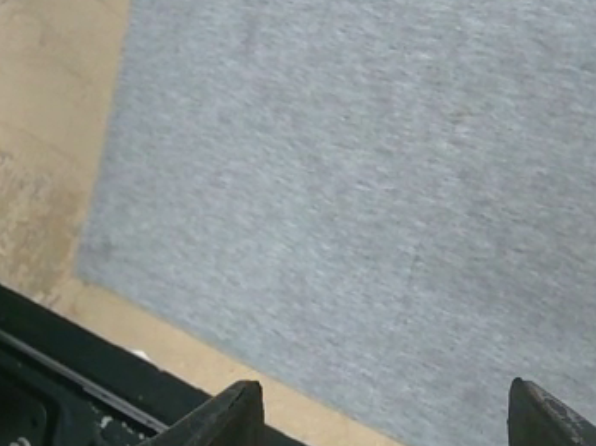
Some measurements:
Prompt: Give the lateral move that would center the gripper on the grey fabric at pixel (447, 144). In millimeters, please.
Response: right by 26 mm

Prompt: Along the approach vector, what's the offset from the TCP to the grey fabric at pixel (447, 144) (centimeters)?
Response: around 16.1 cm

